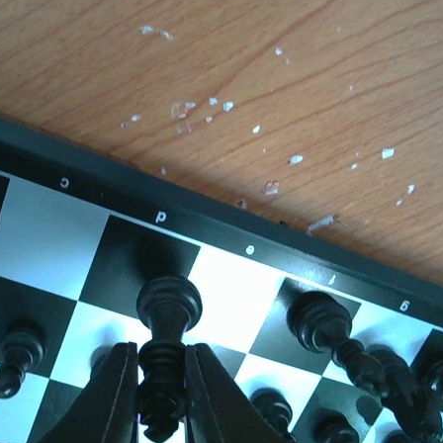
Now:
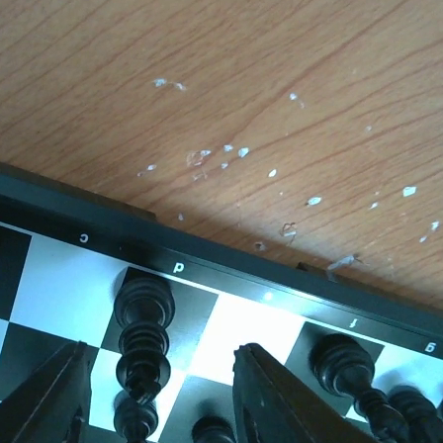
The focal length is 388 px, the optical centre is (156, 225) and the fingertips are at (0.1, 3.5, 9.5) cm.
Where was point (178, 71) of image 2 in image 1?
[165, 19]
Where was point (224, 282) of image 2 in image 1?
[207, 234]
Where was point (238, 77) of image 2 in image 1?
[225, 29]
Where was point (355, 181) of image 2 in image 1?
[336, 141]
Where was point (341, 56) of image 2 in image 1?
[326, 13]
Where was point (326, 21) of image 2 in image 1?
out of view
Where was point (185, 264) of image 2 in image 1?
[168, 214]
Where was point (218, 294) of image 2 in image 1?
[200, 246]
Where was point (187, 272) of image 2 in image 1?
[169, 222]
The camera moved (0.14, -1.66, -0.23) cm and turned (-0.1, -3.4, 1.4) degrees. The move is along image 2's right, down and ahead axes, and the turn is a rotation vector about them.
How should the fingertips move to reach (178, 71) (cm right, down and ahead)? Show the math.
Same point in image 1: (165, 19)
Lens distortion: small
Without the rotation = (165, 19) rotated by (0.1, 3.4, -1.4) degrees = (183, 17)
Parallax in y = 17 - 71 = -54 px
Pixels from centre = 17 - 225 = -208 px
Depth = (focal length * move down - pixels from centre * move ahead) / parallax = (388 * (-1.66) - (-208) * (-0.23)) / (-54) = (-644.08 - 47.84) / (-54) = -691.92 / (-54) = 12.8 cm
Right of the camera = (x - centre x) * depth / focal length = (178 - 156) * 12.8 / 388 = 0.7 cm
Down from the camera = (y - centre y) * depth / focal length = (71 - 225) * 12.8 / 388 = -5.1 cm
From the fingertips = (right, down, depth) - fingertips = (0.7, -5.1, 12.8) - (0.1, 3.5, 9.5) = (0.6, -8.6, 3.3) cm
If I closed now, would that point be between the fingertips? no
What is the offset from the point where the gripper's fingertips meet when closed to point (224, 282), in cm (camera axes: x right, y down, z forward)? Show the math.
Same point in image 1: (207, 234)
Lens distortion: small
Without the rotation = (207, 234) rotated by (0.1, 3.4, -1.4) degrees = (231, 232)
Parallax in y = 232 - 282 = -50 px
Pixels from centre = 232 - 225 = 7 px
Depth = (focal length * move down - pixels from centre * move ahead) / parallax = (388 * (-1.66) - 7 * (-0.23)) / (-50) = (-644.08 - (-1.61)) / (-50) = -642.47 / (-50) = 12.8 cm
Right of the camera = (x - centre x) * depth / focal length = (224 - 156) * 12.8 / 388 = 2.2 cm
Down from the camera = (y - centre y) * depth / focal length = (282 - 225) * 12.8 / 388 = 1.9 cm
From the fingertips = (right, down, depth) - fingertips = (2.2, 1.9, 12.8) - (0.1, 3.5, 9.5) = (2.1, -1.6, 3.3) cm
If I closed now, would that point be between the fingertips? no
